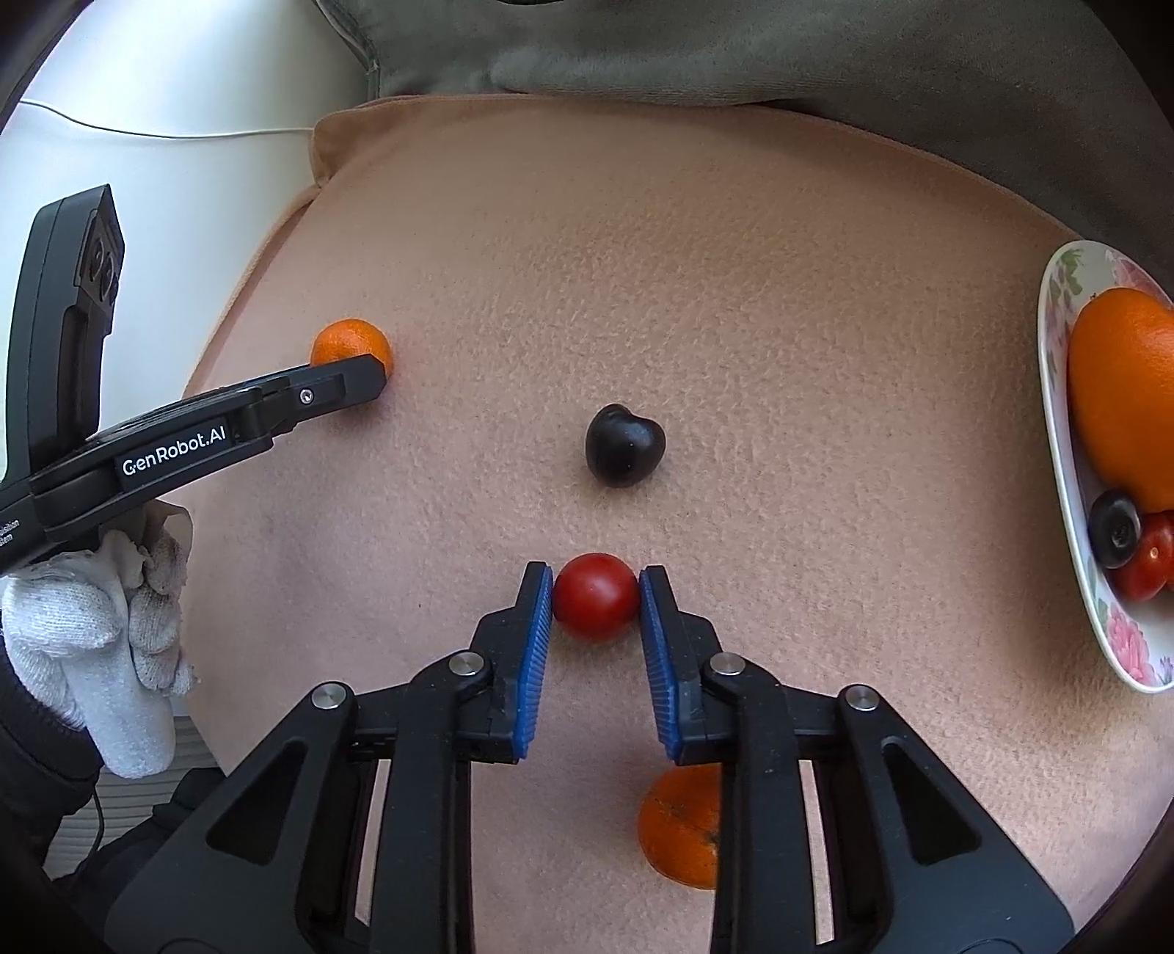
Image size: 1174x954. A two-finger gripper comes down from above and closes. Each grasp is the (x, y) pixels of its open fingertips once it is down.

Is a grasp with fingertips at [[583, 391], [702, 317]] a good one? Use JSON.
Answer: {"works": false, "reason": "misses"}

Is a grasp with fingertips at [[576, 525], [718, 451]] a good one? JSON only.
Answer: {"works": false, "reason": "slips"}

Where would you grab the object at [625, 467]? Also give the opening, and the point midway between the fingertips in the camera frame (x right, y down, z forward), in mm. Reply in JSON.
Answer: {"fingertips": [[561, 494], [692, 411]], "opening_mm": 47, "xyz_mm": [11, -3, 137]}

